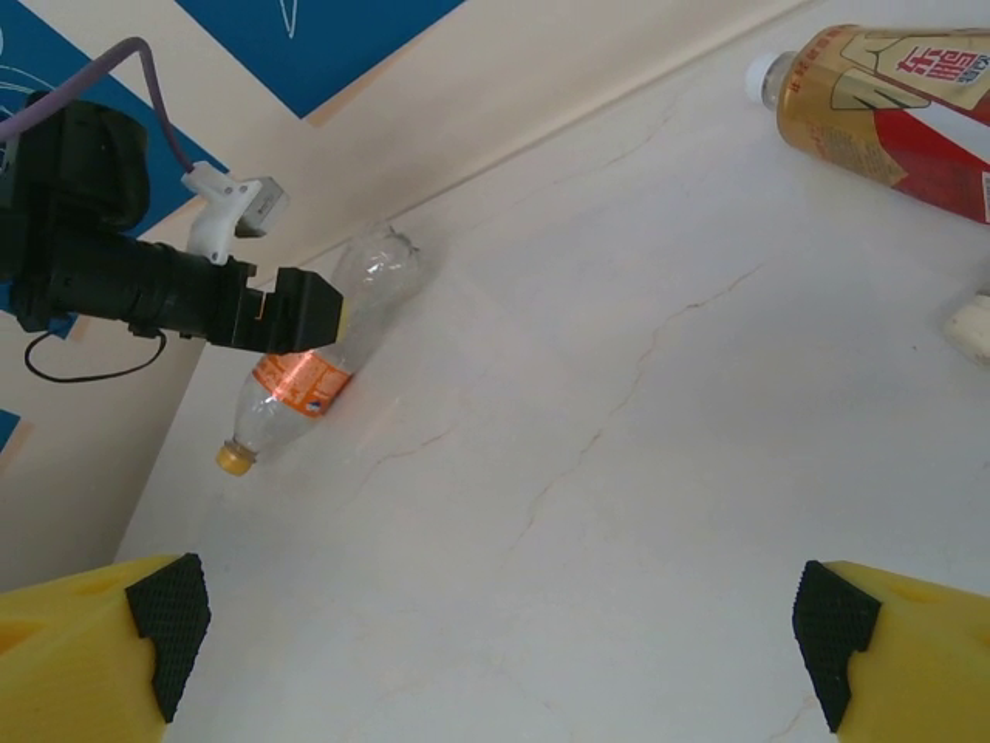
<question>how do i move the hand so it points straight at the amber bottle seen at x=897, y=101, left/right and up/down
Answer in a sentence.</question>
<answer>Centering the claw on the amber bottle seen at x=897, y=101 means moving it 182 mm right and 59 mm up.</answer>
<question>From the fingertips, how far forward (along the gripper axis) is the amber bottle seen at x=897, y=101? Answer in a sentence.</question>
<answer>Counting only the direction the gripper points, the amber bottle seen at x=897, y=101 is ahead of the jaw tips by 234 mm.</answer>
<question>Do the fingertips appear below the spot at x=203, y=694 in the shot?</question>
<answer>No.</answer>
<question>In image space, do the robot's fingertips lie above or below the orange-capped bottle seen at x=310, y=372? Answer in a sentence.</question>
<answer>In the 2D image, the robot's fingertips are below the orange-capped bottle seen at x=310, y=372.</answer>
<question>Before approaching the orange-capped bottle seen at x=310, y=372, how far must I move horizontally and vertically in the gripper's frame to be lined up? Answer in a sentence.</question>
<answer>In the end effector's frame, pointing the fingers straight at the orange-capped bottle seen at x=310, y=372 calls for a shift of 156 mm left and 155 mm down.</answer>
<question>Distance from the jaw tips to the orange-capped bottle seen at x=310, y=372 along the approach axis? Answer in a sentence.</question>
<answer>The remaining forward travel before the fingers are even with the orange-capped bottle seen at x=310, y=372 is 381 mm.</answer>
